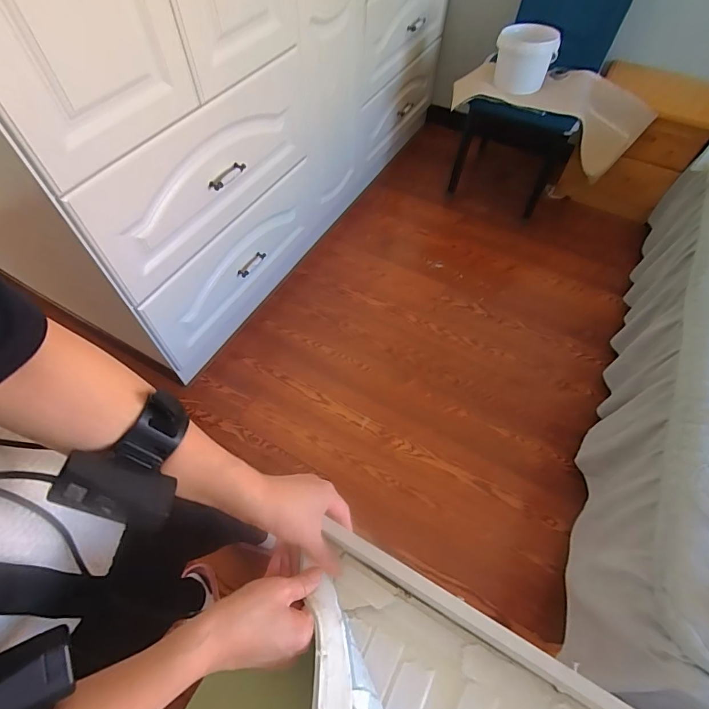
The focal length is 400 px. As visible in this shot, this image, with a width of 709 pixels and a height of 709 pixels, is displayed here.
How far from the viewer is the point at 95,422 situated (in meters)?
0.271

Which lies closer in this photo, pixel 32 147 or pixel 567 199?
pixel 32 147

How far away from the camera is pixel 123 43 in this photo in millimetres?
717

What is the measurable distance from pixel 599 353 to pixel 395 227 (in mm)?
936

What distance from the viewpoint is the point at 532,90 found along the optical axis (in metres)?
1.517

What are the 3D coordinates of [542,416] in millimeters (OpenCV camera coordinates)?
(597, 197, 1283)

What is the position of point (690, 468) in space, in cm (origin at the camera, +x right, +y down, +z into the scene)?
(63.2, 21.5, 75.7)

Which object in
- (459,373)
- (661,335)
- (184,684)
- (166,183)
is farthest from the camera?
(459,373)

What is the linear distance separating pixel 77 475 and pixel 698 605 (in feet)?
2.814

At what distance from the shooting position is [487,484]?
3.849 feet

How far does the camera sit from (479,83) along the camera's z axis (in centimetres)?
155.3

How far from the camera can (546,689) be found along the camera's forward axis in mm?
357

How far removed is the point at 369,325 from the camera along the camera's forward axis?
1.476 metres

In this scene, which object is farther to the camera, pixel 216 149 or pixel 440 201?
pixel 440 201

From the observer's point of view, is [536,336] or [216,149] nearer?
[216,149]

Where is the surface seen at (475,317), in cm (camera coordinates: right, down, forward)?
(44.7, -13.8, 149.1)

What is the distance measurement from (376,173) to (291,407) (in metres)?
1.210

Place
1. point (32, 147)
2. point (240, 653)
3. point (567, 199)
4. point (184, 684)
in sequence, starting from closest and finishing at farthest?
1. point (184, 684)
2. point (240, 653)
3. point (32, 147)
4. point (567, 199)

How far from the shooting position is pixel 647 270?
140.3 centimetres

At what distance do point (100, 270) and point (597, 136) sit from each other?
5.710ft

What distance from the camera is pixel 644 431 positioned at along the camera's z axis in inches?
37.46

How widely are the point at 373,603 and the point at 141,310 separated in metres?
0.882

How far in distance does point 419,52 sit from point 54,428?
204.0 centimetres
